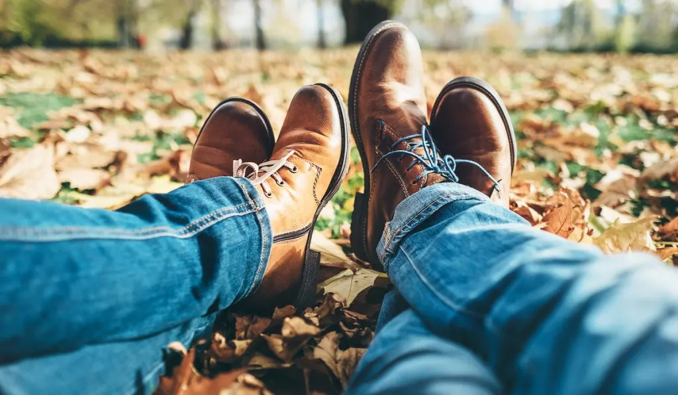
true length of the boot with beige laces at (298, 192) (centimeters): 24.0
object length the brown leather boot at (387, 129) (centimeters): 32.5
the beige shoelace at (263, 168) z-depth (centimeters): 57.8
